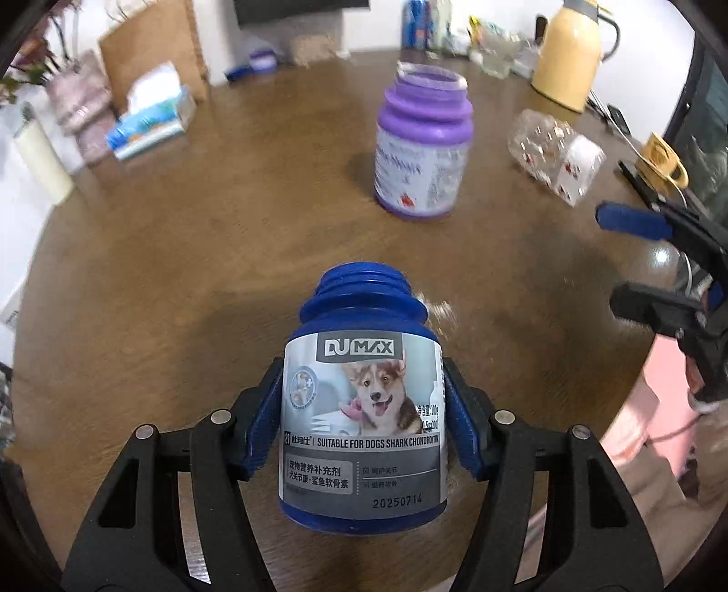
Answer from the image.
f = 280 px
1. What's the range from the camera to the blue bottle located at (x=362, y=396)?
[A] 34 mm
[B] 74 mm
B
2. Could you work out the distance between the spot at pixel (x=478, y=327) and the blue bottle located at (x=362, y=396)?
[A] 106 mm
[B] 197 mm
A
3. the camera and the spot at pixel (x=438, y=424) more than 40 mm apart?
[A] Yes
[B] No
A
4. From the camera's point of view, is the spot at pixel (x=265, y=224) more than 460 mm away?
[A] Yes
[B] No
B
